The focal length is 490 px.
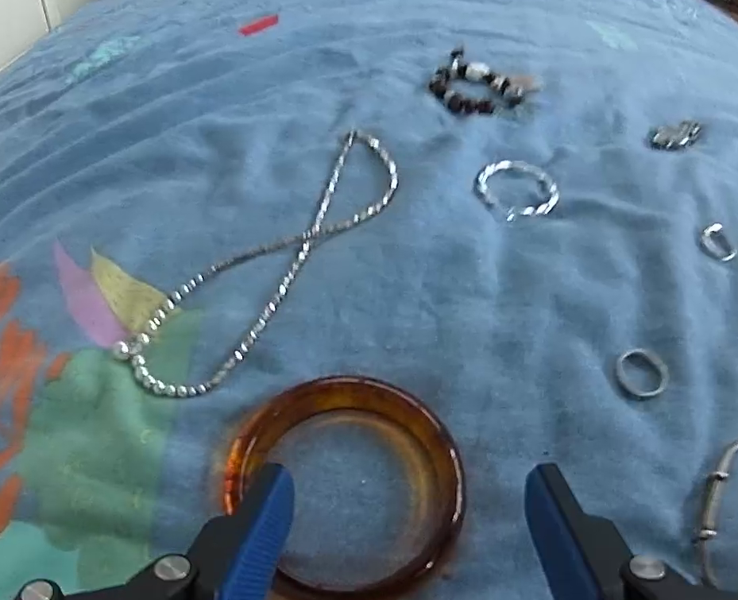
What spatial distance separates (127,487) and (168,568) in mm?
89

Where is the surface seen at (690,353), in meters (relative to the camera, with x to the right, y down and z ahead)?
(0.127, 0.019, 0.162)

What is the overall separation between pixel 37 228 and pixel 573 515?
0.939 feet

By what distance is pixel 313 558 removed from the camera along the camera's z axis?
130 mm

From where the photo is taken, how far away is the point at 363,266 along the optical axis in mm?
197

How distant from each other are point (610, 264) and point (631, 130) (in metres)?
0.135

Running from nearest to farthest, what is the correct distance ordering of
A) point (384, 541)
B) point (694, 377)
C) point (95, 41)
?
point (384, 541) < point (694, 377) < point (95, 41)

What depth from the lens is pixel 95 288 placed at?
0.654 feet

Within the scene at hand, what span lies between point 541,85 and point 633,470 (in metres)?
0.259

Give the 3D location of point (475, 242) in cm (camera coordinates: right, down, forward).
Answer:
(4.5, -2.5, 20.3)

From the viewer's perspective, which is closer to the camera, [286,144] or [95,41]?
[286,144]

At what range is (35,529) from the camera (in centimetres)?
13.4

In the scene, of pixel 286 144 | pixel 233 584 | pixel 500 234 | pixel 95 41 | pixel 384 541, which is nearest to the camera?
pixel 233 584

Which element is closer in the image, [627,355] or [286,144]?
[627,355]

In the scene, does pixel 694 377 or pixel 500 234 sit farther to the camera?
pixel 500 234

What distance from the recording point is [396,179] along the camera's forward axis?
0.748ft

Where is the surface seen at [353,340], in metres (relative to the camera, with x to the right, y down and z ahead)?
(-0.006, 0.015, 0.176)

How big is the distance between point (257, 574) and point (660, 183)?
0.851ft

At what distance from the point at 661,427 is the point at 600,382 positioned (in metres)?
0.029

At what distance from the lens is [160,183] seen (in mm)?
240

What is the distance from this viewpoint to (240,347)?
0.176 m

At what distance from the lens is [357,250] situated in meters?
0.202

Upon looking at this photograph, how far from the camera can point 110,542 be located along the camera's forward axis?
0.433 ft
